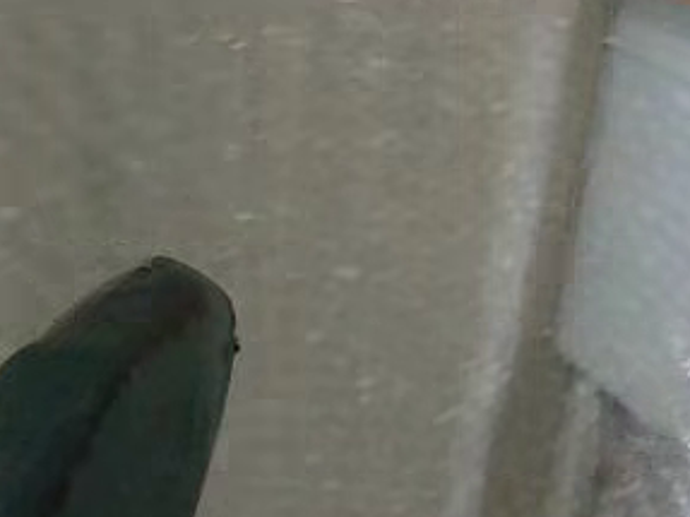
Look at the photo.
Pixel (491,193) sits 28 centimetres from the camera.
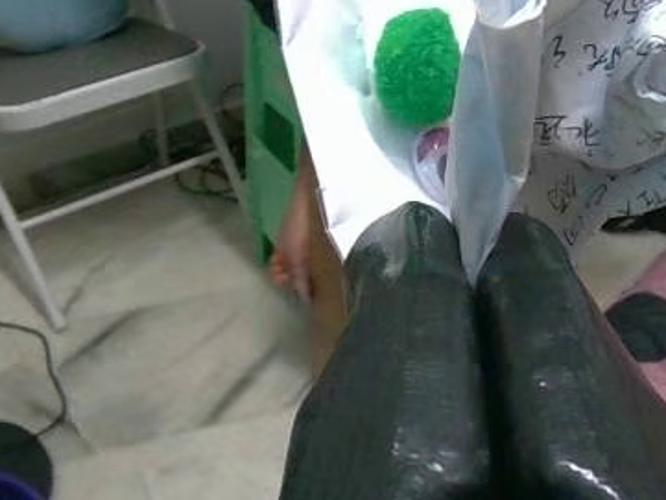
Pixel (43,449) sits 107 centimetres from the camera.
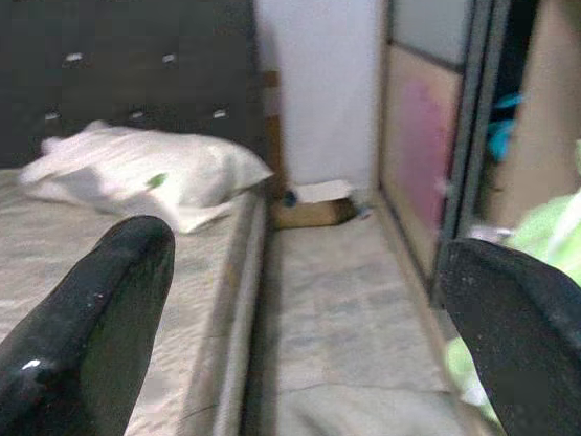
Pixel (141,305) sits 8 centimetres from the camera.
